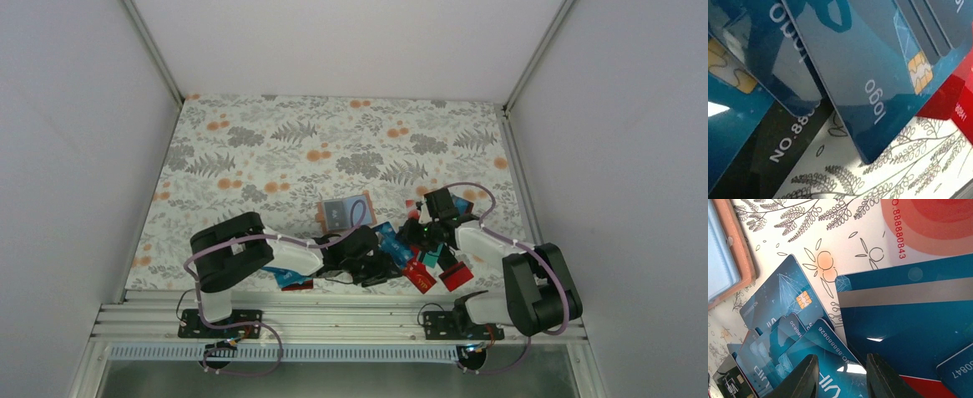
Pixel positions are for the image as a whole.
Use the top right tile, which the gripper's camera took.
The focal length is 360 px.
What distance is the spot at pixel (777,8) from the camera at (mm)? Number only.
64
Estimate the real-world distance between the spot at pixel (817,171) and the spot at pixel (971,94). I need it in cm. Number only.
6.7
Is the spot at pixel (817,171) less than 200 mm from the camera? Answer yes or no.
Yes
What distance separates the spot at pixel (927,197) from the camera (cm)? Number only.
13.8
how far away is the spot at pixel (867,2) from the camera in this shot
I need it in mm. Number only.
75
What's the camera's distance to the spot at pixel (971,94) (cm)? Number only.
12.9
